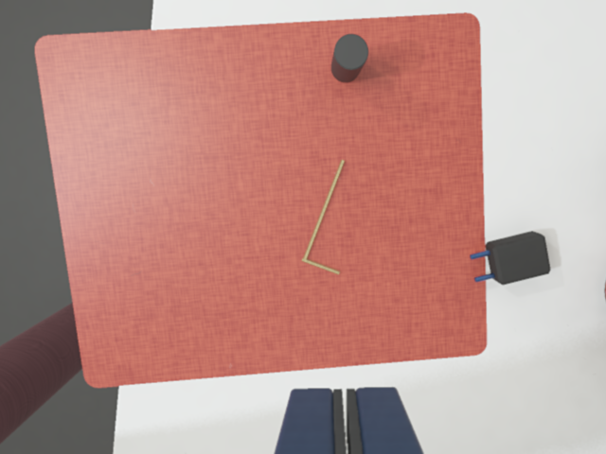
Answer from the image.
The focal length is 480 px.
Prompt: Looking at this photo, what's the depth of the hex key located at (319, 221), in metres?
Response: Approx. 0.379 m

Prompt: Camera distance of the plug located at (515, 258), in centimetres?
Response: Approx. 36.1 cm

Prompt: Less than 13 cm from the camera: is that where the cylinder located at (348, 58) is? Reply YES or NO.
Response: NO

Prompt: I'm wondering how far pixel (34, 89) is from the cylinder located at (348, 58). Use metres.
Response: Approx. 1.084 m

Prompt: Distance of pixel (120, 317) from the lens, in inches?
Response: Approx. 15.6 in

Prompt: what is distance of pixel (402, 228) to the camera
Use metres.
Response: Approx. 0.381 m

